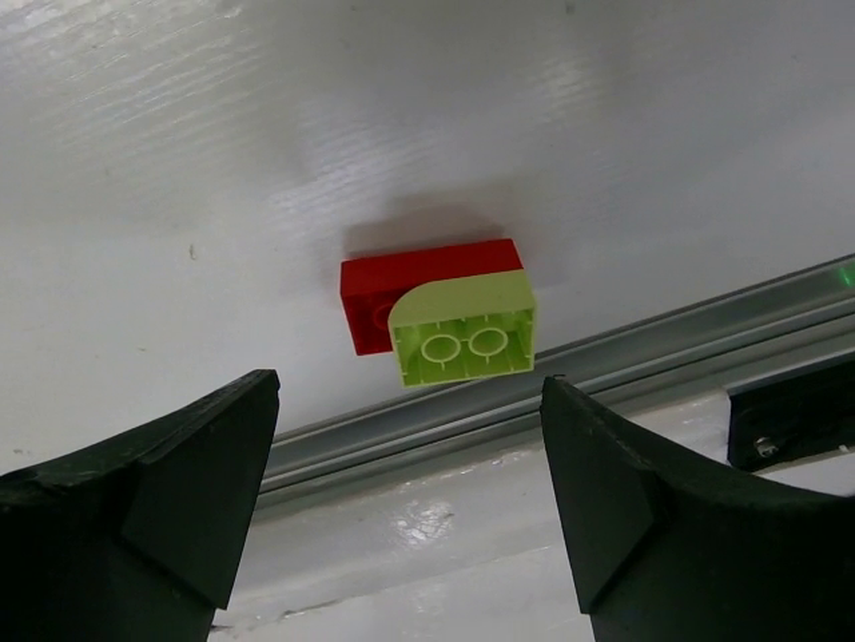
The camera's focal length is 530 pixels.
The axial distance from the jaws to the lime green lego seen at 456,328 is 0.029 m.
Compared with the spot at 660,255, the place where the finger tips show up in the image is lower.
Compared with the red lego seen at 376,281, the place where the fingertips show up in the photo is lower.
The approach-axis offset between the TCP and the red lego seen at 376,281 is 0.047 m.
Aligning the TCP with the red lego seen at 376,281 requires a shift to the left.
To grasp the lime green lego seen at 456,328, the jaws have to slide right.
